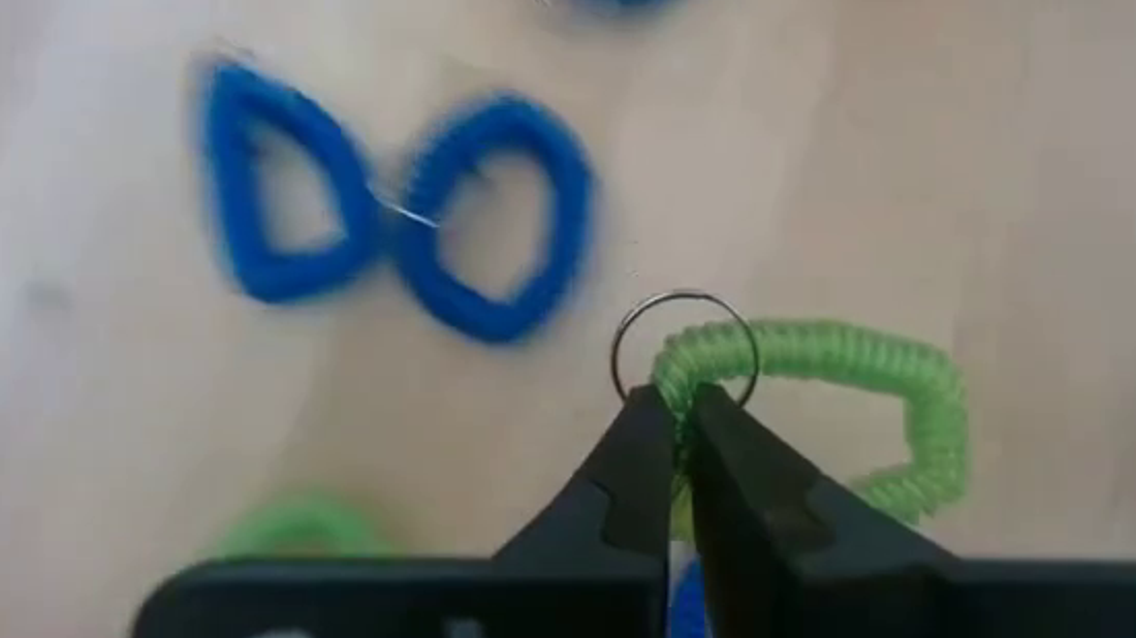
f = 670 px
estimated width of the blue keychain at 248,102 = 0.033 m
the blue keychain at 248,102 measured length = 0.053 m
